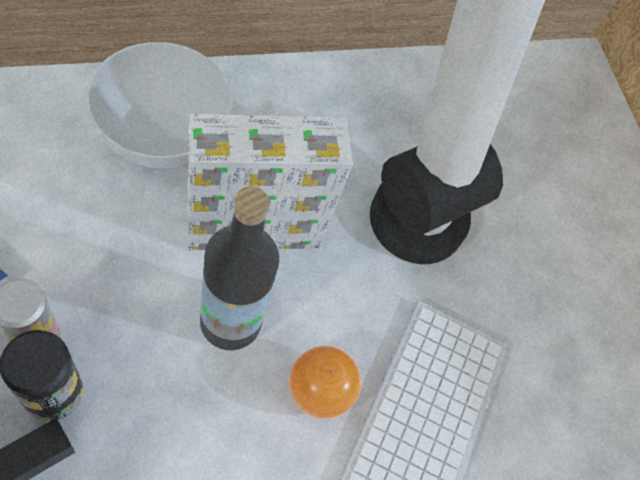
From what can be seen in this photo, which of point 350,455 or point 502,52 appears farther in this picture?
point 350,455

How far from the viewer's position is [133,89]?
99.8 cm

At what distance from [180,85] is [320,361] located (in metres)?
0.447

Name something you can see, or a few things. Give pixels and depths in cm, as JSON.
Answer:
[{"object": "bottle", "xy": [238, 274], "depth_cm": 70.2}, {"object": "box", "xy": [272, 163], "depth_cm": 76.3}]

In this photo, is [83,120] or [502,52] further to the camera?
[83,120]

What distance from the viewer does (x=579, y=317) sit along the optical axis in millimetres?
984

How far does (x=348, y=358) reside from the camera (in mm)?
832

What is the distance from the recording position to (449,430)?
2.848 feet

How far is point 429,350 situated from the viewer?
2.974ft

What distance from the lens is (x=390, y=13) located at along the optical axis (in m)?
2.087

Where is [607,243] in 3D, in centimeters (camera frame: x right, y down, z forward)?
(41.4, 0.5, 104.6)

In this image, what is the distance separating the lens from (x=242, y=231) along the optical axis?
65.4 cm

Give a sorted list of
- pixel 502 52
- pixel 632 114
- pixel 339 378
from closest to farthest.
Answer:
pixel 502 52 < pixel 339 378 < pixel 632 114

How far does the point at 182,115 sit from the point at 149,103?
0.158 ft

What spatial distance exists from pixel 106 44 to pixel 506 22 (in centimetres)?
142.9

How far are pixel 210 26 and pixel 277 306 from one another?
1251mm

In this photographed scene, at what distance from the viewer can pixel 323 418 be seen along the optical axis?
2.719 ft

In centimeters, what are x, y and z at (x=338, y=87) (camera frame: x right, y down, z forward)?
(2.8, -22.9, 109.0)
